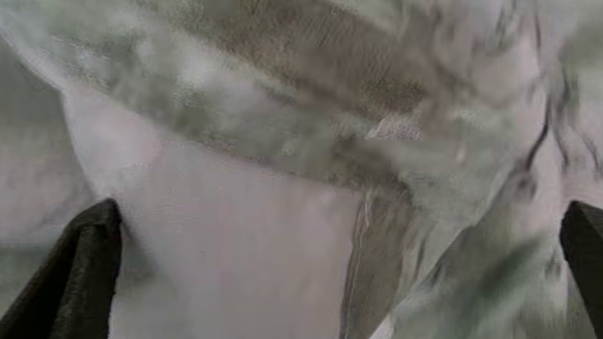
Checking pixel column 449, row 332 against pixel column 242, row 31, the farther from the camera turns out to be pixel column 449, row 332.
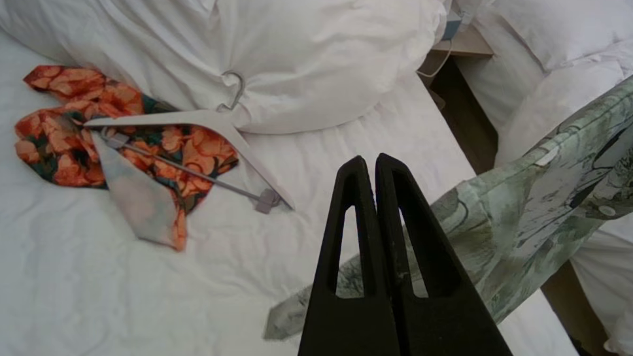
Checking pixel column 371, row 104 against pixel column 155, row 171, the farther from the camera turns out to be pixel column 371, row 104.
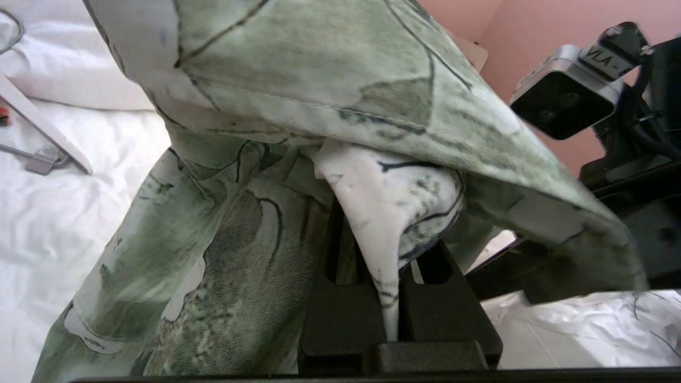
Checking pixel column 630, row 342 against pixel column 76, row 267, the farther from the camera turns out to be pixel column 630, row 342.
